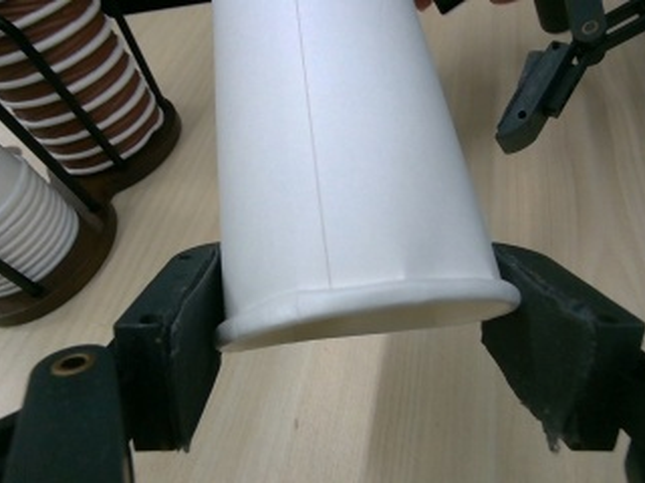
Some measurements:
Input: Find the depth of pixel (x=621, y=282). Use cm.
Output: 19.2 cm
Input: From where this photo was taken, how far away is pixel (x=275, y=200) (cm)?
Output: 7.5 cm
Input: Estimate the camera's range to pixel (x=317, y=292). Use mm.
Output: 65 mm
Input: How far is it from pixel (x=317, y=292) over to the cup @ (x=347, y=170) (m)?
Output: 0.022 m
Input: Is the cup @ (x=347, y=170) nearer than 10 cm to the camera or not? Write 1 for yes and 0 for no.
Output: 1
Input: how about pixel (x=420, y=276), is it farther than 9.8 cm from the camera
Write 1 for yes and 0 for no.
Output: 0
